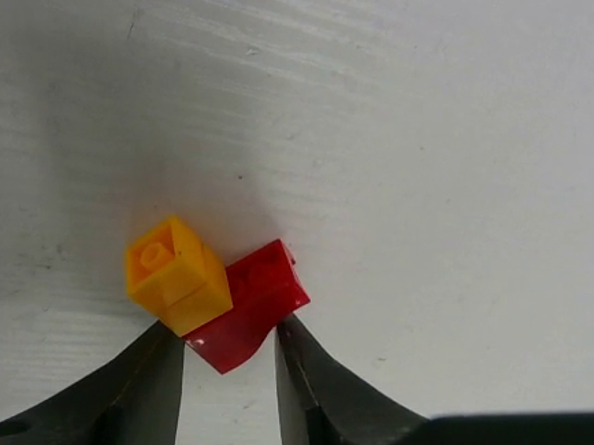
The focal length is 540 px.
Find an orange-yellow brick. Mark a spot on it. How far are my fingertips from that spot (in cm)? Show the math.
Where the fingertips would meet: at (228, 323), depth ≈ 14.9 cm
Orange-yellow brick: at (177, 277), depth ≈ 11.8 cm
Ahead = object depth - fingertip depth = 11.8 - 14.9 = -3.1 cm
Right of the fingertips ≈ -1.0 cm
Down from the fingertips ≈ -1.4 cm
Total distance = √(ahead² + right² + down²) = √((-3.1)² + (-1.0)² + (-1.4)²) = 3.5 cm
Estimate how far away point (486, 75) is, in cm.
11.8
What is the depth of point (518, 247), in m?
0.156
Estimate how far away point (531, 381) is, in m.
0.208
